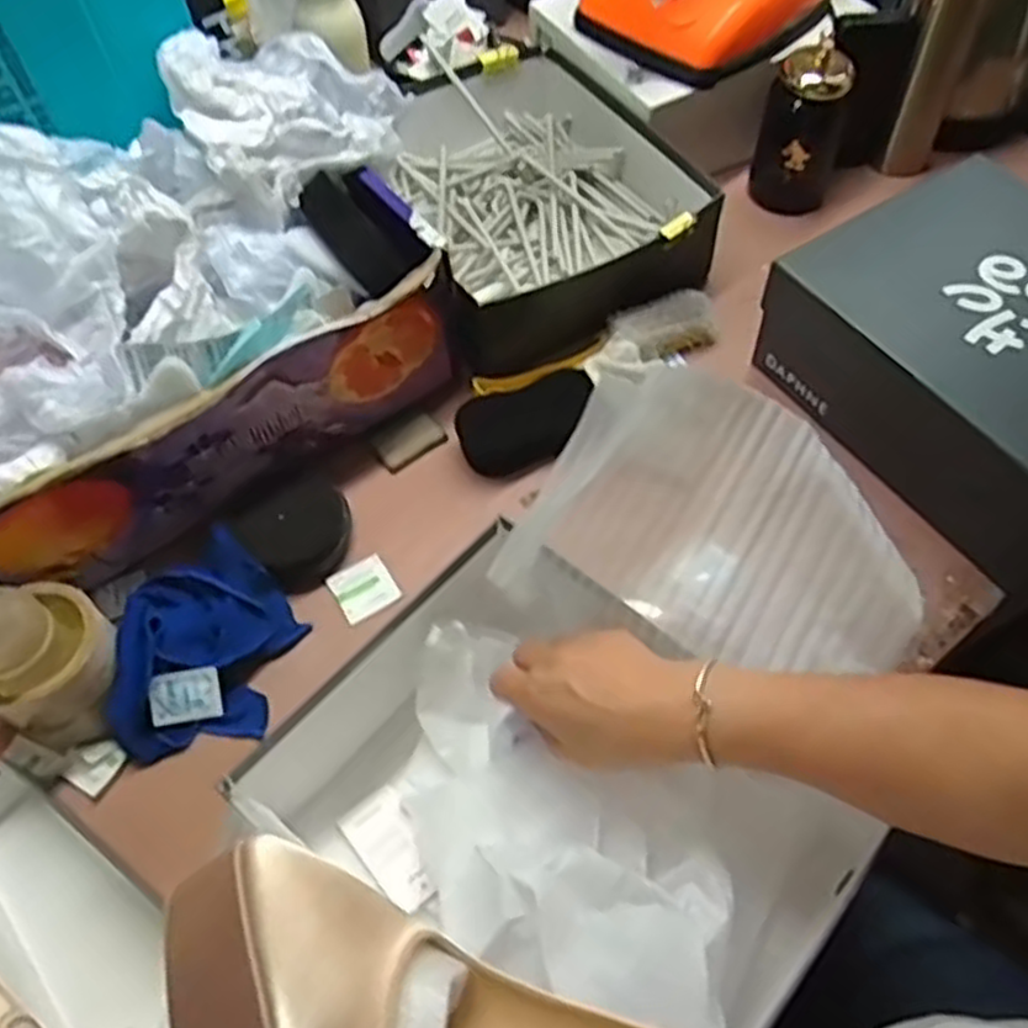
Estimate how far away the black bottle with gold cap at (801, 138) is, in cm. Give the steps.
Opposite edges: (823, 39), (780, 215)
Physical size ≈ 17.6 cm
Size in pixels = √((823 - 780)² + (215 - 39)²) = 181 px
Focal length ≈ 880 px
Distance from the camera = focal length × physical size / size in pixels = 880 × 17.6 / 181 = 85.6 cm
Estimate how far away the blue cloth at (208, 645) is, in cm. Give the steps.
Opposite edges: (111, 734), (288, 599)
Physical size ≈ 15.9 cm
Size in pixels = √((288 - 111)² + (734 - 599)²) = 223 px
Distance from the camera = focal length × physical size / size in pixels = 880 × 15.9 / 223 = 62.7 cm
